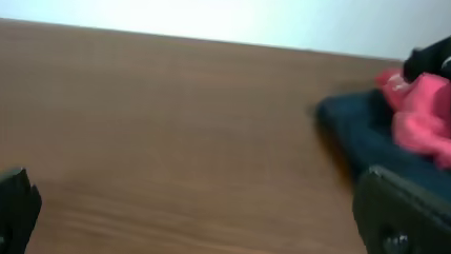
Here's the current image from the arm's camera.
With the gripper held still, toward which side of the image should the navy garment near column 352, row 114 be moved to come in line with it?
left
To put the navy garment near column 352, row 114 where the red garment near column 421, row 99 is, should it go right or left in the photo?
right
